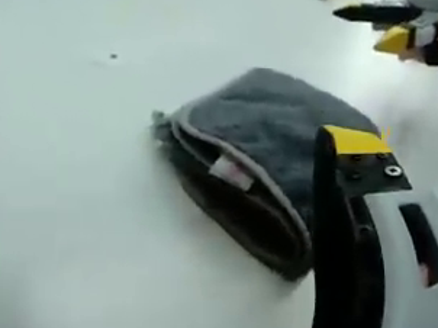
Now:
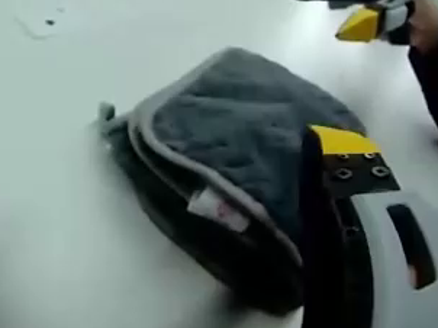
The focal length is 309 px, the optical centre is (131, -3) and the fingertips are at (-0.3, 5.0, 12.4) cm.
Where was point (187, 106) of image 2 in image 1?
[216, 105]
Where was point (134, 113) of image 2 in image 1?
[176, 113]
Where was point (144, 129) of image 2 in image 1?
[182, 119]
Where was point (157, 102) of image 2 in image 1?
[194, 103]
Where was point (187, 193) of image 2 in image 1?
[210, 162]
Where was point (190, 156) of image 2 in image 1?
[213, 133]
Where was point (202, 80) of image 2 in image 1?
[231, 89]
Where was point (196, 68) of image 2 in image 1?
[228, 81]
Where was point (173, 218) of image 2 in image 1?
[204, 189]
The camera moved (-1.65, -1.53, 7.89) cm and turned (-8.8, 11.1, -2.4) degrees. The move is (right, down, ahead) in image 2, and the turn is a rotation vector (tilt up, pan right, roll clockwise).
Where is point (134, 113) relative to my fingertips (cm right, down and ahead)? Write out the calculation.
In image 1: (176, 113)
Lens distortion: small
Corrected for the turn = (176, 113) rotated by (8.8, -11.1, 2.4) degrees = (111, 61)
Parallax in y = 61 − 113 = -52 px
Pixels from centre = 61 − (-3) = 64 px
Depth = (focal length × move down − pixels from centre × move ahead) ÷ parallax = (309 × (-1.53) − 64 × 7.89) ÷ (-52) = (-472.77 − 504.96) ÷ (-52) = -977.73 ÷ (-52) = 18.8 cm
Right of the camera ≈ 0.2 cm
Down from the camera ≈ 7.5 cm
From the fingertips = (right, down, depth) − fingertips = (0.2, 7.5, 18.8) − (-0.3, 5.0, 12.4) = (0.5, 2.5, 6.4) cm
Between the fingers? no
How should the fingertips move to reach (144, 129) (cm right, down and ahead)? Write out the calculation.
In image 1: (182, 119)
Lens distortion: significant, but it mostly cancels in the depth
Corrected for the turn = (182, 119) rotated by (8.8, -11.1, 2.4) degrees = (117, 66)
Parallax in y = 66 − 129 = -63 px
Pixels from centre = 66 − (-3) = 69 px
Depth = (focal length × move down − pixels from centre × move ahead) ÷ parallax = (309 × (-1.53) − 69 × 7.89) ÷ (-63) = (-472.77 − 544.41) ÷ (-63) = -1017.18 ÷ (-63) = 16.1 cm
Right of the camera ≈ 0.7 cm
Down from the camera ≈ 7.5 cm
From the fingertips = (right, down, depth) − fingertips = (0.7, 7.5, 16.1) − (-0.3, 5.0, 12.4) = (1.0, 2.5, 3.7) cm
Between the fingers? no
